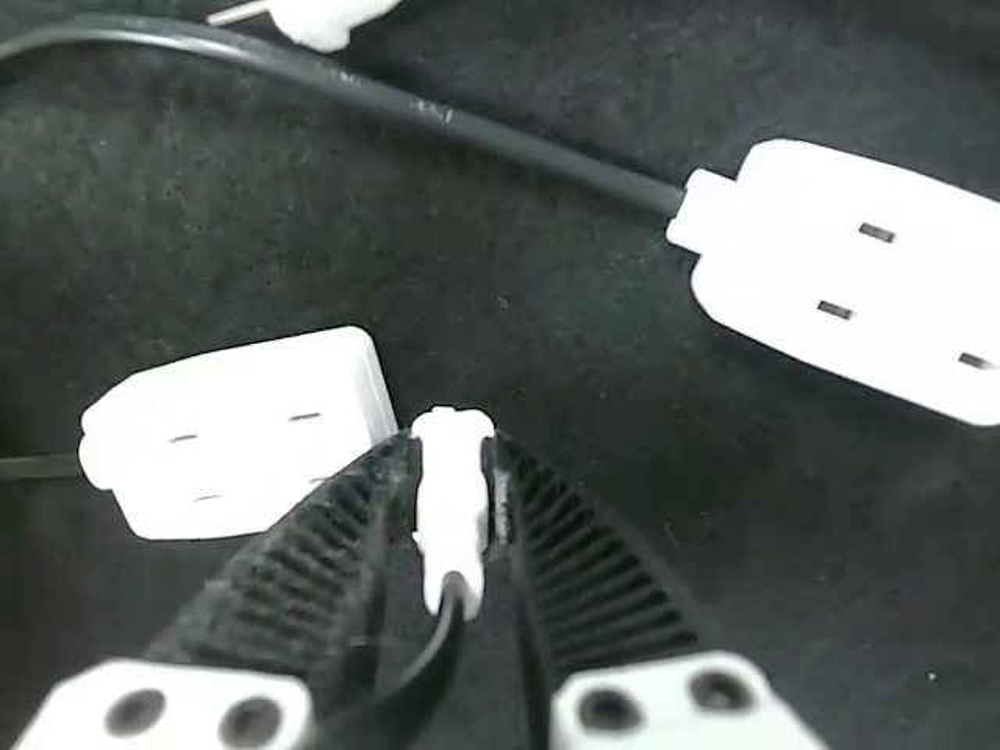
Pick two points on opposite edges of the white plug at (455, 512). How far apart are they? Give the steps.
Real size ≈ 1.2 cm
Opposite edges: (416, 510), (489, 514)
Size in the image = sqrt((489 - 416)^2 + (514 - 510)^2) = 73 px
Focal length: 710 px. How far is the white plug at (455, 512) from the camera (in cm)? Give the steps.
Distance = focal length * real size / size in the image = 710 * 1.2 / 73 = 11.7 cm
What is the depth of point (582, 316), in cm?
12.2
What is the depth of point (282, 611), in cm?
8.9
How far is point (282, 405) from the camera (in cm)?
12.2
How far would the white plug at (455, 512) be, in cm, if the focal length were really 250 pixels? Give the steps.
Distance = focal length * real size / size in the image = 250 * 1.2 / 73 = 4.1 cm
